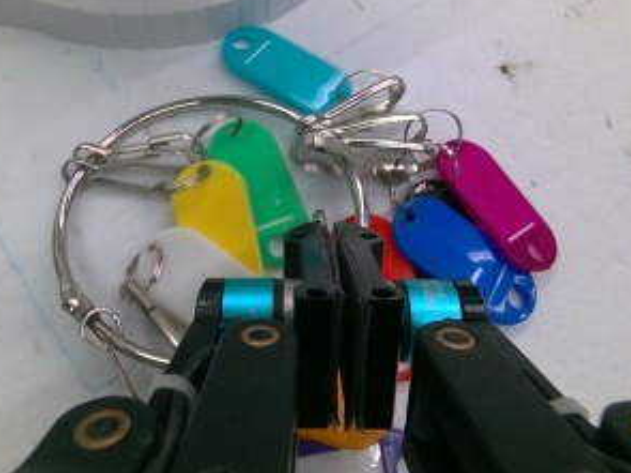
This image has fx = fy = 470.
What's the camera depth reading for point (482, 309) (centimeters)? Just the number.
8.4
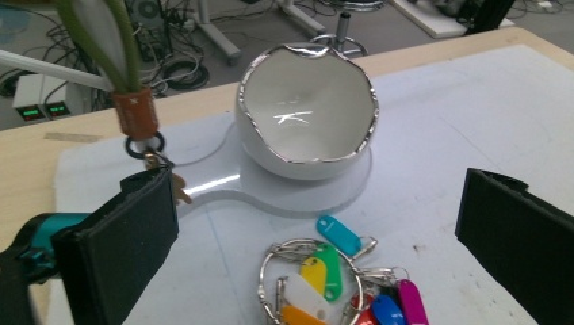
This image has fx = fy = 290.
What's the camera depth reading for the green-and-white strap at (107, 46) (centimeters)? Just the number.
16.1
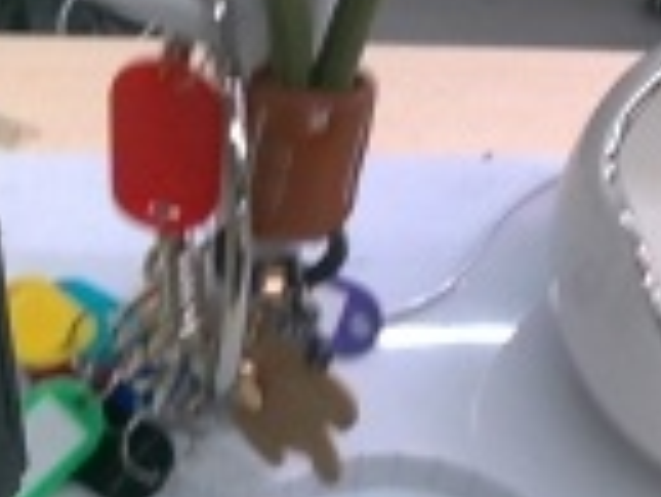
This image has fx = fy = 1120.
What's the camera depth reading for the keys at (222, 304) (centimeters)? Just the number.
24.1
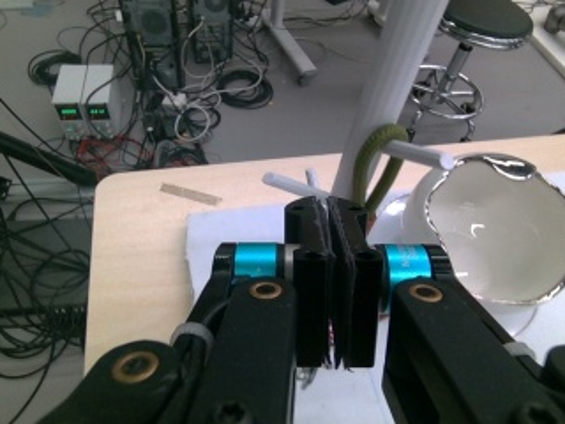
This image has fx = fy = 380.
What's the camera depth reading for the white peg stand at (389, 87) (centimeters)? Just the number.
16.3
